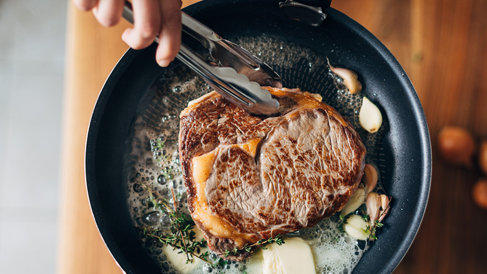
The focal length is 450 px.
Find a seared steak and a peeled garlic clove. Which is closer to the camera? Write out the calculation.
Seared steak: at (265, 167), depth ≈ 36.1 cm
Peeled garlic clove: at (347, 78), depth ≈ 40.2 cm
Depths: 36.1 < 40.2
Closer: seared steak
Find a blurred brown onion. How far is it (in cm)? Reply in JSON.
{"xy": [456, 146], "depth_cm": 39.7}
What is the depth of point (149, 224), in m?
0.398
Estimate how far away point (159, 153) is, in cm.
40.4
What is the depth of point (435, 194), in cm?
41.1
